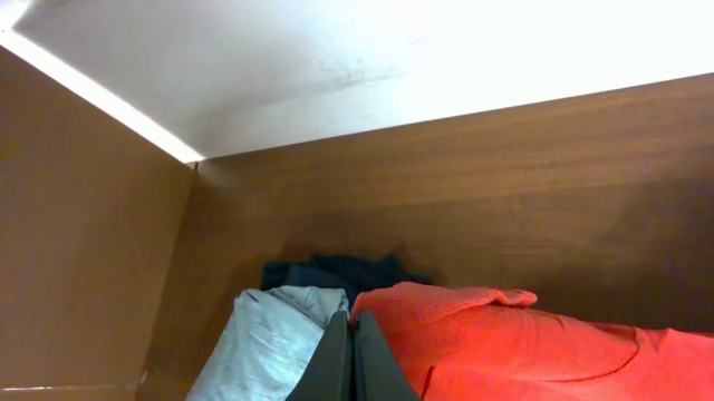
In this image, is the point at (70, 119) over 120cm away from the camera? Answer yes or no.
no

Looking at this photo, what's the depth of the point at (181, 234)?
The point at (181, 234) sits about 72.0cm away.

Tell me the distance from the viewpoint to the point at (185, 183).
The depth is 74.9cm.

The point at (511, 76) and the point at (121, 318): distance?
My estimate is 72.0cm.

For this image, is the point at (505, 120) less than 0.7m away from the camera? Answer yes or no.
yes

